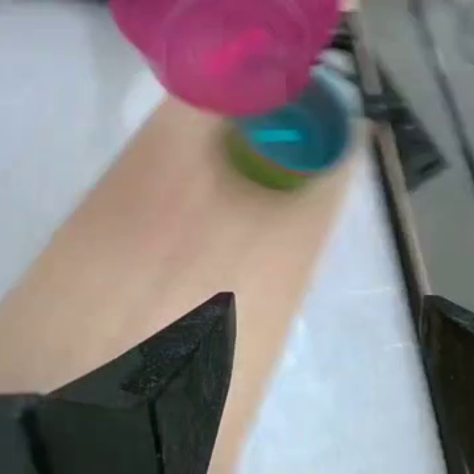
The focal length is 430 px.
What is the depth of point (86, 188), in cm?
47.2
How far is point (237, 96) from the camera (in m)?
0.266
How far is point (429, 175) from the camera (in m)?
1.275
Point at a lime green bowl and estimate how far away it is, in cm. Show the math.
Pixel: (258, 166)
Edge pixels: (239, 170), (351, 102)
Size in the image = √((351 - 239)² + (170 - 102)²) = 131 px
Real size ≈ 12.2 cm
Depth = focal length · real size / size in the image = 430 · 12.2 / 131 = 40.0 cm
